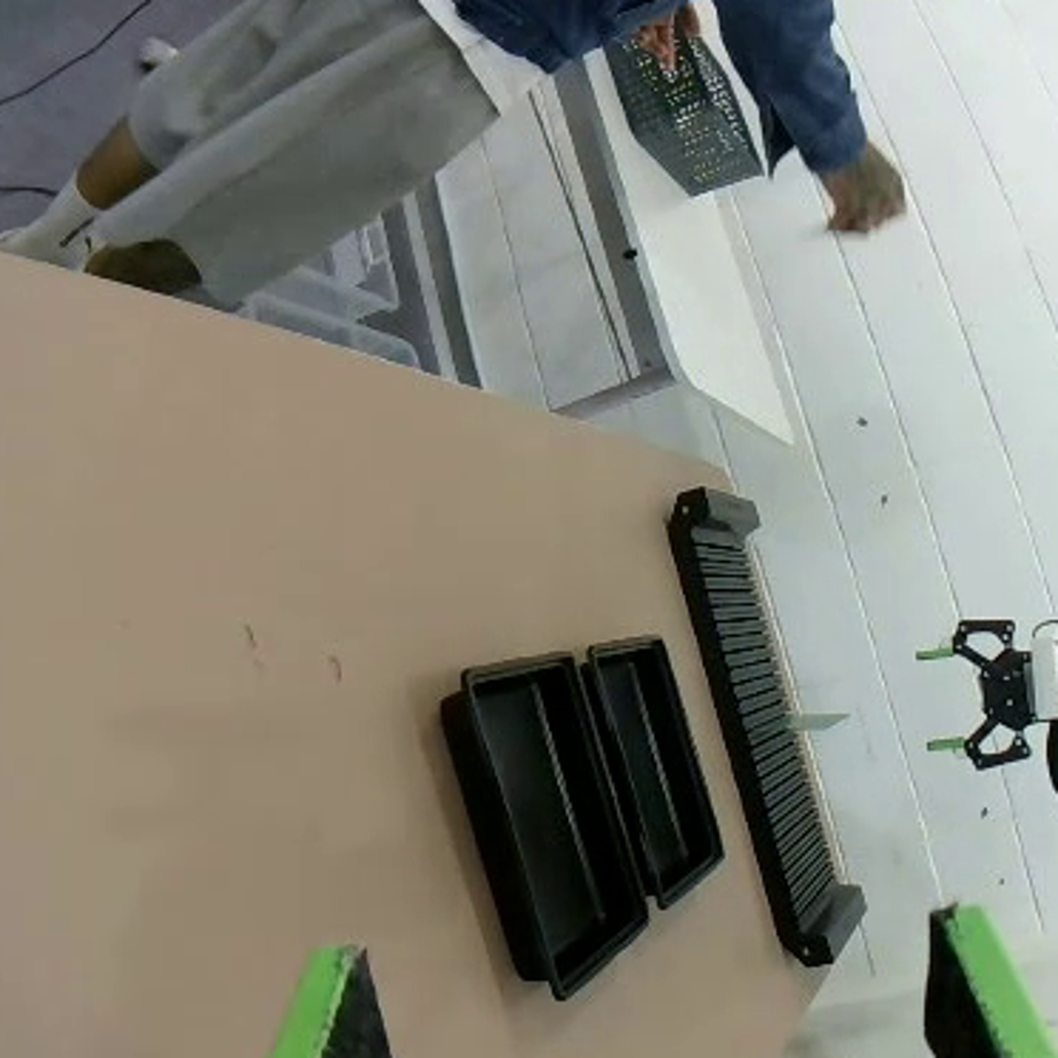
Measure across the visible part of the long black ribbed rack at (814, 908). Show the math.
True size ≈ 47.7 cm
Edges: (703, 490), (832, 959)
Apparent size = sqrt((832 - 703)^2 + (959 - 490)^2) = 486 px
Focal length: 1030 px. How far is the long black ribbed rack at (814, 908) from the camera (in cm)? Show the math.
Distance = focal length * true size / apparent size = 1030 * 47.7 / 486 = 101.1 cm
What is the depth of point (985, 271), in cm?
196.4
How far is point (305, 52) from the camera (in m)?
0.98
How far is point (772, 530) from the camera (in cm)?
216.2
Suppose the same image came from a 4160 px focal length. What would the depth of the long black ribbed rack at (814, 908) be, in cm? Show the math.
Distance = focal length * true size / apparent size = 4160 * 47.7 / 486 = 408.3 cm
